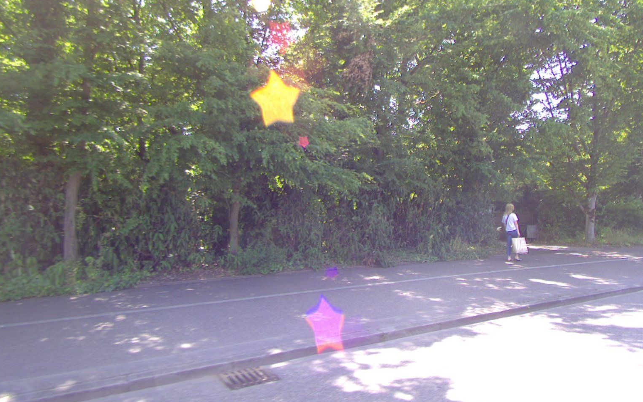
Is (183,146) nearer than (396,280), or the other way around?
(183,146)

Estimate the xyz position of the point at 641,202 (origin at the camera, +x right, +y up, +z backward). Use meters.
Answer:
(14.19, -0.06, -18.64)

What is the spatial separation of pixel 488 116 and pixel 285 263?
9.26 metres

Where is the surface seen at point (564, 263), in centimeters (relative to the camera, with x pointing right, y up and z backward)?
(651, -163, -1123)

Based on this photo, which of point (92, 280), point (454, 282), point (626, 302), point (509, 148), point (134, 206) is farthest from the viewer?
point (509, 148)

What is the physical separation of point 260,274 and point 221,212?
318 cm

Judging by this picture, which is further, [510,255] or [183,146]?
[510,255]

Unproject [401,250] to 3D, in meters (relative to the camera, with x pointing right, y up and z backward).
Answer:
(2.35, -1.40, -12.35)

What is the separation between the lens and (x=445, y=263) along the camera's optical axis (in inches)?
444

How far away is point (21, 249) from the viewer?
8.40m

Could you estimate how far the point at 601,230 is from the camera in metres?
18.1

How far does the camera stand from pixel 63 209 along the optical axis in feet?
26.6

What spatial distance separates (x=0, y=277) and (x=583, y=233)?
20.2 meters

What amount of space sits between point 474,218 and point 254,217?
7.94 metres

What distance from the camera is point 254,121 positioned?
29.7 ft

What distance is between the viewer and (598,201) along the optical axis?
19.3 metres

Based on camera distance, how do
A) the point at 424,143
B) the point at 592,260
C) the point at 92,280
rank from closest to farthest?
1. the point at 92,280
2. the point at 592,260
3. the point at 424,143

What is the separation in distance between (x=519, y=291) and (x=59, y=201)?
30.1 ft

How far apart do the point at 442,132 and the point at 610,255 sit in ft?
21.3

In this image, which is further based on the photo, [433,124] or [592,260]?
[433,124]

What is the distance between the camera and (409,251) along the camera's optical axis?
12.0m

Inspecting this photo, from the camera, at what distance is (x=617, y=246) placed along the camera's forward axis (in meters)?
15.8

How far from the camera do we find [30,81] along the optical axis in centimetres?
664
